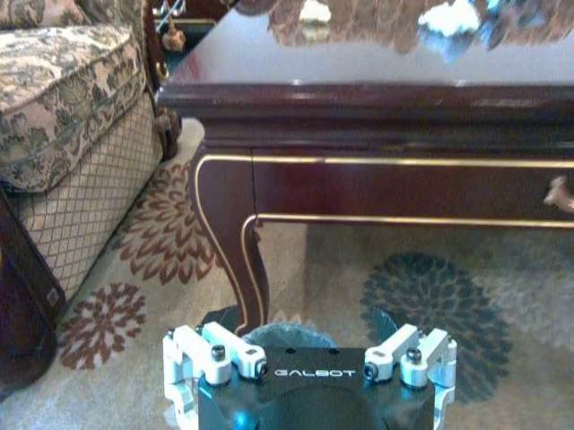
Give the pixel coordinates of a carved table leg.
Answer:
(247, 270)

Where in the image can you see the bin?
(292, 336)

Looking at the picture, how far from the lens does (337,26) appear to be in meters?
0.565

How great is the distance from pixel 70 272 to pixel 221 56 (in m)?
0.631

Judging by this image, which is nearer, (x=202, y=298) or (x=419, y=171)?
(x=419, y=171)

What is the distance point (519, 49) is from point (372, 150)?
0.837ft

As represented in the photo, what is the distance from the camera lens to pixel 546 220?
50.7cm

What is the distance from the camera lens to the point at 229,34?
22.08 inches

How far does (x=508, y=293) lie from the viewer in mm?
807

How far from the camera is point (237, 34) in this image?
1.837 ft

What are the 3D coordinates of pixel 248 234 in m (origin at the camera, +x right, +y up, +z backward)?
(-0.085, -0.026, -0.575)

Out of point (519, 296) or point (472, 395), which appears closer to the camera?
point (472, 395)

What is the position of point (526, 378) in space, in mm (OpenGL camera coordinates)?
(538, -279, -660)

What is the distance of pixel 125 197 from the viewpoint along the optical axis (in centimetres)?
98.6

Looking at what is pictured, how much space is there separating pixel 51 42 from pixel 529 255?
143.8 cm

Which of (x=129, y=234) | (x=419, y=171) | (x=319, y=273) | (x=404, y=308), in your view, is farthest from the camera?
(x=129, y=234)

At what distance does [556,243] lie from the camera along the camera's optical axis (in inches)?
36.39

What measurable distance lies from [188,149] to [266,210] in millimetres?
945

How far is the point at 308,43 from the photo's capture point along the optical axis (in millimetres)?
502
